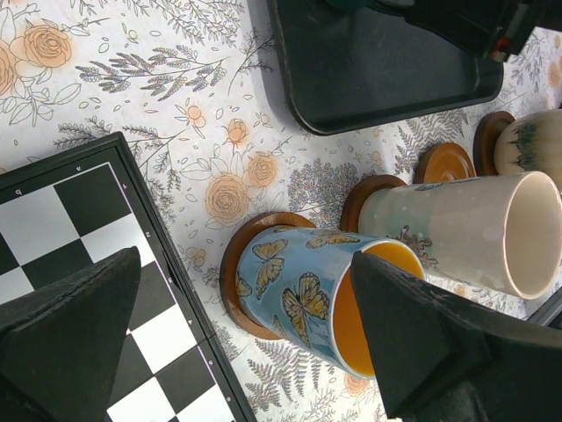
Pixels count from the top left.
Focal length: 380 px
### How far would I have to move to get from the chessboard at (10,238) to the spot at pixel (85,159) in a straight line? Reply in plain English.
The distance is about 0.062 metres.

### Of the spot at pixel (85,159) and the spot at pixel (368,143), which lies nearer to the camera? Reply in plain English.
That would be the spot at pixel (85,159).

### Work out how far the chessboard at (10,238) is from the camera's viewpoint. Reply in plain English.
About 0.202 metres from the camera.

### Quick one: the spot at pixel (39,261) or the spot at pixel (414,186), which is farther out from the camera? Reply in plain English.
The spot at pixel (414,186), by depth.

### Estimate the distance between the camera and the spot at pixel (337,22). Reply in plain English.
Close to 0.365 metres.

